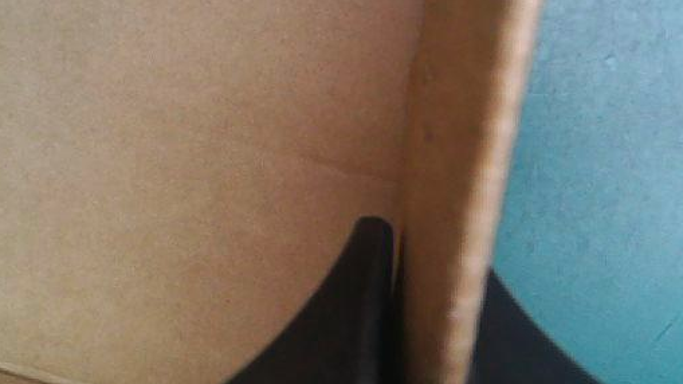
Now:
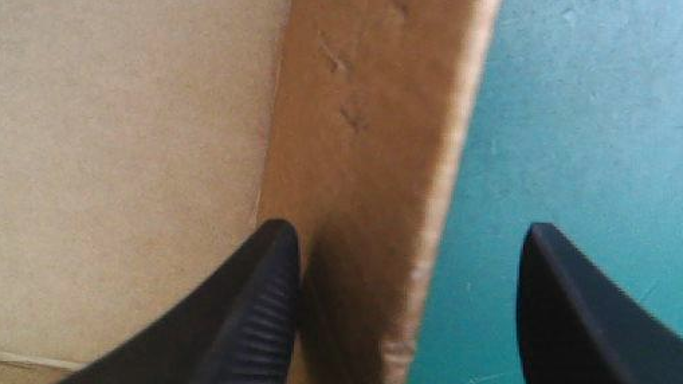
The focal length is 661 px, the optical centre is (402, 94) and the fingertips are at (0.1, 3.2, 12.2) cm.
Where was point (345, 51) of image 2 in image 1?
[431, 59]
